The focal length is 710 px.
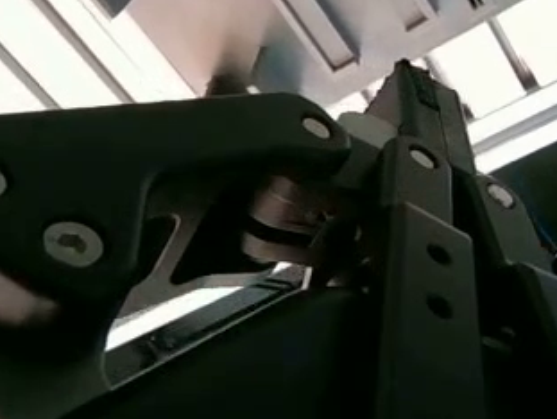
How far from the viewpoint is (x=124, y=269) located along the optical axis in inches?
3.15

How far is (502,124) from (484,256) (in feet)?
0.98

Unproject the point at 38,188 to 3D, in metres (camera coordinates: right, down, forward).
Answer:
(-0.027, -0.002, 0.084)

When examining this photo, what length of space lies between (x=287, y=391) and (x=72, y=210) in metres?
0.03

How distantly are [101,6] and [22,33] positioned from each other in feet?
0.28

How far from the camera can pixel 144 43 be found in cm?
38.6

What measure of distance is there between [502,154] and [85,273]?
0.36 meters

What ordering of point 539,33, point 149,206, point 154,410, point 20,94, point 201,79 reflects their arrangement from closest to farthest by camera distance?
point 154,410, point 149,206, point 539,33, point 201,79, point 20,94

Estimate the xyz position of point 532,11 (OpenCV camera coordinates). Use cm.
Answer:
(13.1, -10.2, 34.7)

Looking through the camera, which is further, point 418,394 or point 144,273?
point 144,273

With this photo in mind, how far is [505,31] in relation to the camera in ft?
1.17

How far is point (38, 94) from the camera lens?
0.42m

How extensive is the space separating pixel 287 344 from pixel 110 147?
0.114 ft

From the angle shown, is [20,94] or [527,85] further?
[20,94]

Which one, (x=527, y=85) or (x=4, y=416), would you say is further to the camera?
(x=527, y=85)

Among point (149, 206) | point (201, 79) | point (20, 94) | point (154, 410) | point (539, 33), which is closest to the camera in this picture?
point (154, 410)

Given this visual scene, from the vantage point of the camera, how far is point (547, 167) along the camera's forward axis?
1329 mm

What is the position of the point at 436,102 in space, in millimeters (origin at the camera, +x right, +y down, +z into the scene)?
(34, -23, 151)

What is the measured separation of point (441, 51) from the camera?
368mm

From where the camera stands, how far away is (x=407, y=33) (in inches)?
13.62

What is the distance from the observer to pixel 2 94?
418mm

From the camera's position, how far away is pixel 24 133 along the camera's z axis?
90 millimetres

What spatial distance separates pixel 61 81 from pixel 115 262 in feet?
1.15
